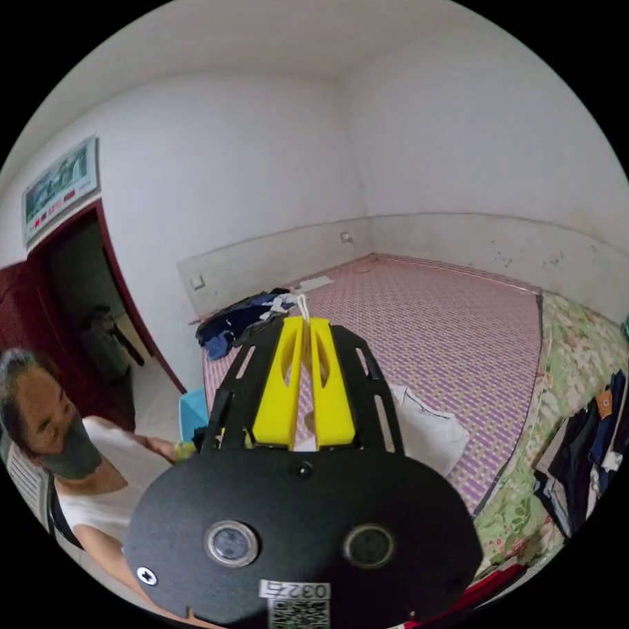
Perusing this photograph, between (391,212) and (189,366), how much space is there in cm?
251.6

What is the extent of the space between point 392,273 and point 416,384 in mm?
1273

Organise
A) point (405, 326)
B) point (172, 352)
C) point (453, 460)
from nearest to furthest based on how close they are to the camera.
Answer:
1. point (453, 460)
2. point (405, 326)
3. point (172, 352)

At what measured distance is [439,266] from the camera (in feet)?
5.211

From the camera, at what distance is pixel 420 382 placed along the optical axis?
25.16 inches

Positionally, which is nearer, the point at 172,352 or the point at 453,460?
the point at 453,460

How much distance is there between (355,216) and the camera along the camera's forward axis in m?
2.029

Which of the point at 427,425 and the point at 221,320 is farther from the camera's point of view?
the point at 221,320

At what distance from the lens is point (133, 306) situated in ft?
3.953

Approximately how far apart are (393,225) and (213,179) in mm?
1774

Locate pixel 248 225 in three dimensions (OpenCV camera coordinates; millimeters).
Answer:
(-557, -752, 1516)

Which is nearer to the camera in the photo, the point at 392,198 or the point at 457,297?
the point at 457,297

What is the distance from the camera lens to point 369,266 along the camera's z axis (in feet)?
6.508

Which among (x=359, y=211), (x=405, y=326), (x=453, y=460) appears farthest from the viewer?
(x=359, y=211)

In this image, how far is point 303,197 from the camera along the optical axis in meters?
1.678

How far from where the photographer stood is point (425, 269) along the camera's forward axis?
1.625 metres

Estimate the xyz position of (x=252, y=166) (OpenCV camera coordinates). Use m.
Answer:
(-0.519, -1.265, 1.357)

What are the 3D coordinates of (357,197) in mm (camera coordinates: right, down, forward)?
(485, -1307, 1963)

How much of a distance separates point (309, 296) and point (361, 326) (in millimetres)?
655

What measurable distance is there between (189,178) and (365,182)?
1752 mm

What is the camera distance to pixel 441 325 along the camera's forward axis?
0.900 meters

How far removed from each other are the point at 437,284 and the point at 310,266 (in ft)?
3.878

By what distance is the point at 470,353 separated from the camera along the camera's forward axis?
0.680m
